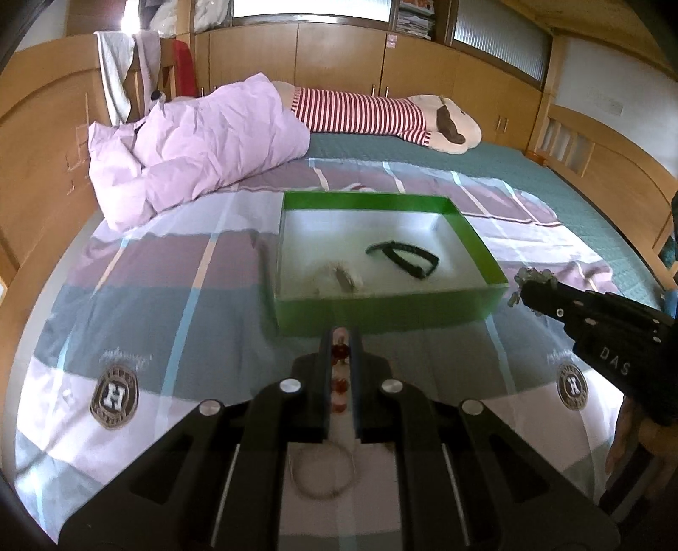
closest to cam between the point at (272, 445) and the point at (471, 110)? Tell me briefly.
The point at (272, 445), it seems.
closest to cam between the point at (364, 286) and the point at (256, 236)? Tell me briefly.
The point at (364, 286), it seems.
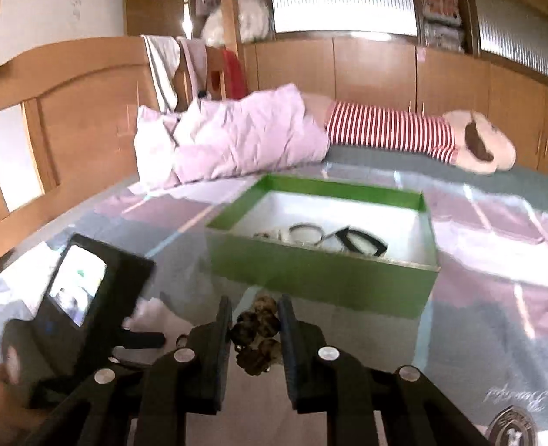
closest to cam between the point at (400, 281) and the point at (37, 295)? Tell me briefly.
The point at (400, 281), it seems.
closest to cam between the point at (206, 25) and the point at (302, 289)? Tell me briefly.
The point at (302, 289), it seems.
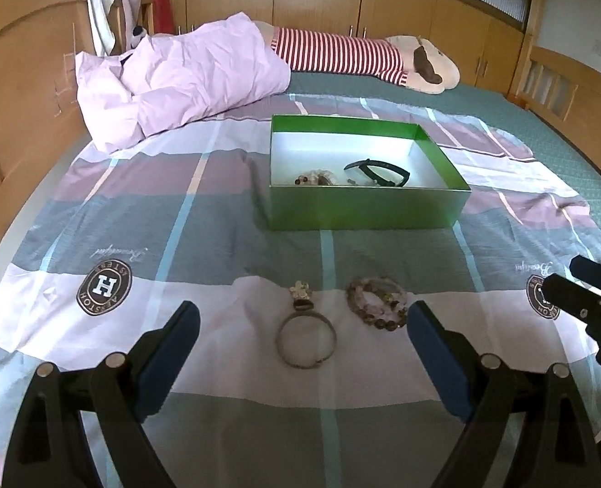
closest to cam between the point at (410, 127) and the point at (319, 43)? Tell me briefly.
The point at (410, 127), it seems.
closest to cam between the point at (400, 379) and the point at (400, 319)? Tell me briefly.
The point at (400, 379), it seems.
